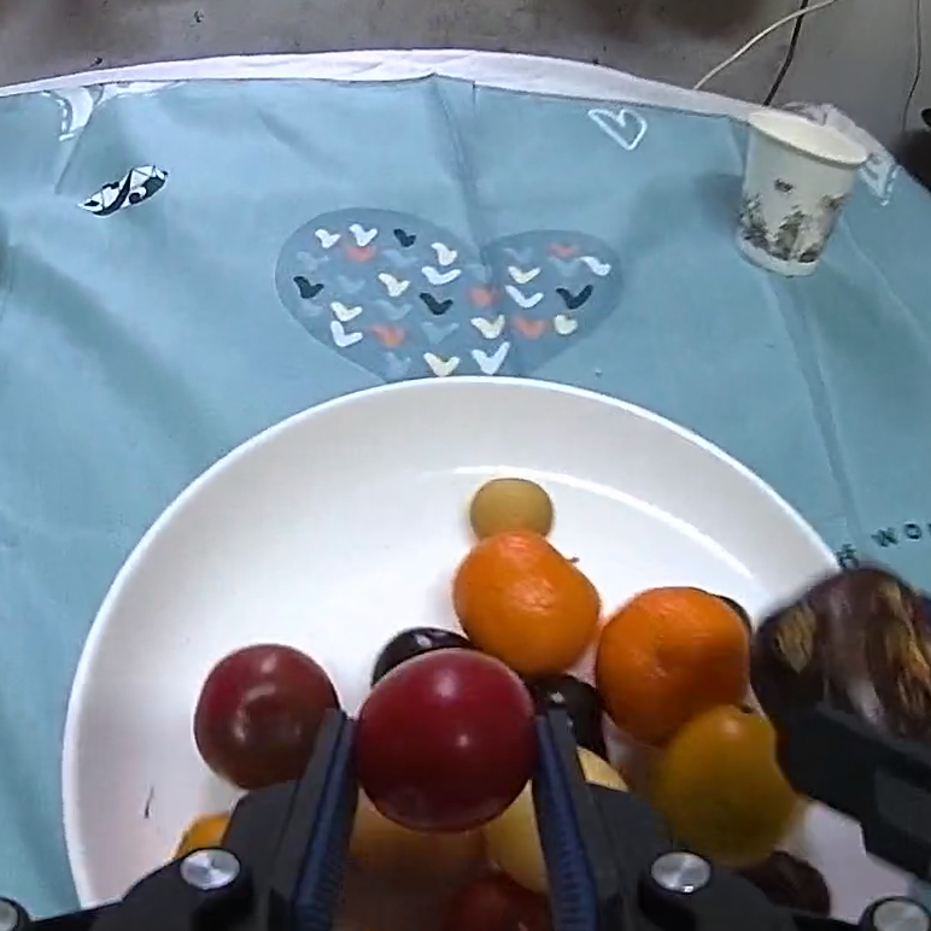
From the wrist camera view, can you tell which is longer in reality, the paper cup near (798, 193) or the red plum near (444, 738)?

The paper cup

With the white plate near (200, 595) as reference, answer right or left: where is the red plum near (444, 738) in the image?

Right

in the photo, does the red plum near (444, 738) have to go down or up to get to the white plate near (200, 595)?

Up

In the image, is the red plum near (444, 738) up or down from the paper cup near (798, 193)?

Down

